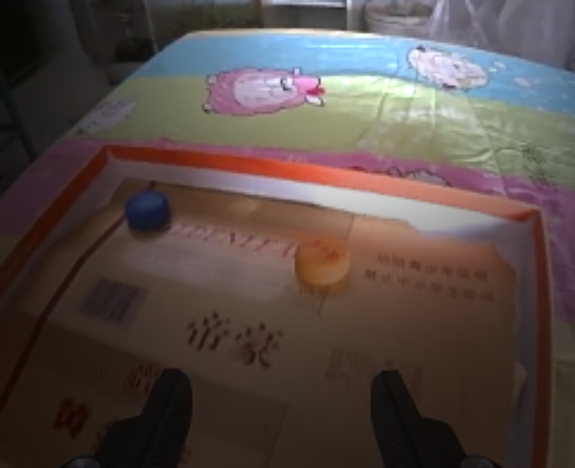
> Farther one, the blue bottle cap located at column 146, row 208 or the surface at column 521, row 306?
blue bottle cap located at column 146, row 208
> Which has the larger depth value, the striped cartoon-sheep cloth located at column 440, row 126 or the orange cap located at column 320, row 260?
striped cartoon-sheep cloth
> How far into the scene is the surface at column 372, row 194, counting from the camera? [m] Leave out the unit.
0.271
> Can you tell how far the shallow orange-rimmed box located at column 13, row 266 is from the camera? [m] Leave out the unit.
0.246
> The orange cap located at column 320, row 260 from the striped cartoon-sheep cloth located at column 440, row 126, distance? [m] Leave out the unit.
0.194
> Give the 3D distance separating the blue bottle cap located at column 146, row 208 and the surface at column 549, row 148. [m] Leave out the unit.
0.324
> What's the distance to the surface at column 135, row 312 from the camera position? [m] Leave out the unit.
0.234
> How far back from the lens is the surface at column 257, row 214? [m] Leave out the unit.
0.290
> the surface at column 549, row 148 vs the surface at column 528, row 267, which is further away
surface at column 549, row 148
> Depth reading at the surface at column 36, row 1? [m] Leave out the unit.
2.224
